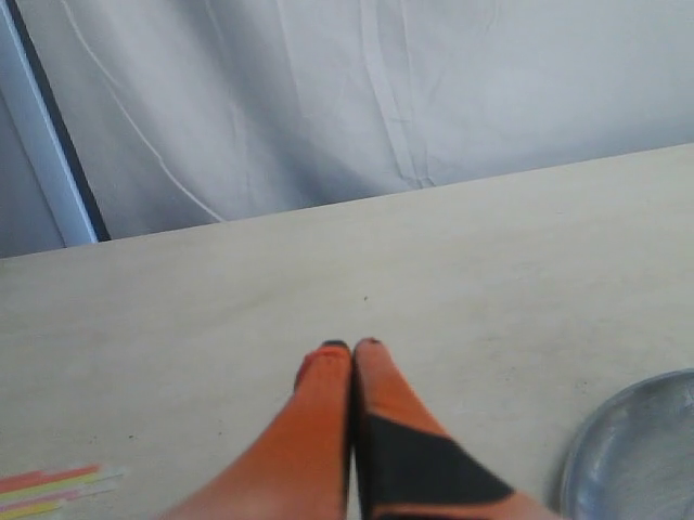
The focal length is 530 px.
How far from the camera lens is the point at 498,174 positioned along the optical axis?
748mm

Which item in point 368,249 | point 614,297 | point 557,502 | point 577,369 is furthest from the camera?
point 368,249

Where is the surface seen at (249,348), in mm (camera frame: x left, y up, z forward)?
(79, -94, 444)

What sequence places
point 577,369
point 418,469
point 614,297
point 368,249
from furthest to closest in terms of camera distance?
point 368,249 > point 614,297 > point 577,369 > point 418,469

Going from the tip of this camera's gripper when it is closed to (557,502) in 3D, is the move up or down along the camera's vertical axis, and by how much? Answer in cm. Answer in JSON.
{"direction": "down", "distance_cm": 11.4}

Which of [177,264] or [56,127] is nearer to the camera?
[177,264]

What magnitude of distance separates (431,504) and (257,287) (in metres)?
0.47

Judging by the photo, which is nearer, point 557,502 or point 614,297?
point 557,502

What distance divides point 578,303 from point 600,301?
1.8cm

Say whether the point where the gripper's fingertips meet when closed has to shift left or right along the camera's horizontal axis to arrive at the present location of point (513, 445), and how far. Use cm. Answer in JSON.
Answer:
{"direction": "right", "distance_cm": 10.2}

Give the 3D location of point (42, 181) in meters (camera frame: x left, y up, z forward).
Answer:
(0.409, 0.073, 0.730)

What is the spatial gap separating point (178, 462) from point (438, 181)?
1.677 ft

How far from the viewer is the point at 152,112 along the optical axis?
0.68m

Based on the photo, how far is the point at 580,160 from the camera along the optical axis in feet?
2.45

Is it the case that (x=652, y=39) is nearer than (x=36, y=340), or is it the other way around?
(x=36, y=340)

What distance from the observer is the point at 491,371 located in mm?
389

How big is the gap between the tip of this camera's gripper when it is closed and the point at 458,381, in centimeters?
28.5

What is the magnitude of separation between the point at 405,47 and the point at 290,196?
0.810 feet

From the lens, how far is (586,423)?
1.097 ft

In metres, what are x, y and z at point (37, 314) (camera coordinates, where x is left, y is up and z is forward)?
(0.302, -0.078, 0.529)

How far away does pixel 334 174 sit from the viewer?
0.73 m

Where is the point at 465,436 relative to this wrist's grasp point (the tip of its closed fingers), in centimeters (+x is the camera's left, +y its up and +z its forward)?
(-7.5, -9.6, 22.3)

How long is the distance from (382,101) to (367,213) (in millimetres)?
154

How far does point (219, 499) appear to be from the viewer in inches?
2.42

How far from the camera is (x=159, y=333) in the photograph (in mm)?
477

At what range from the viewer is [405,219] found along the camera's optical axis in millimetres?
622

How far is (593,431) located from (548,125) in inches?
19.52
